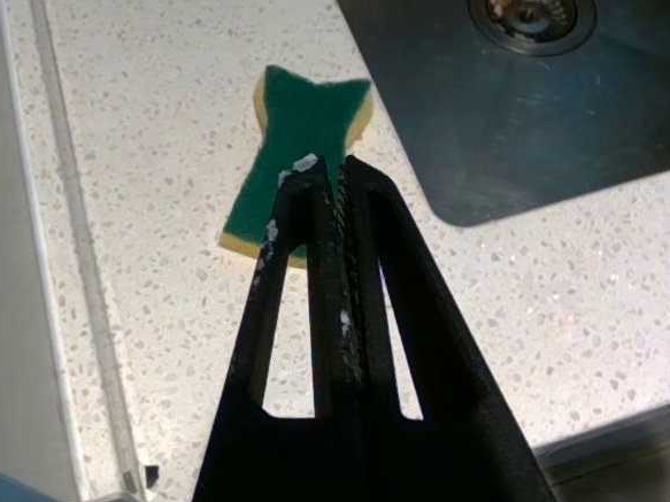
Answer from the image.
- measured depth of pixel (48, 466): 0.214 m
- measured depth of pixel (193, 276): 0.326 m
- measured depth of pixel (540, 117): 0.662 m
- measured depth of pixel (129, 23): 0.390 m
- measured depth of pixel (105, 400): 0.260 m
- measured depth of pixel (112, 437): 0.256 m
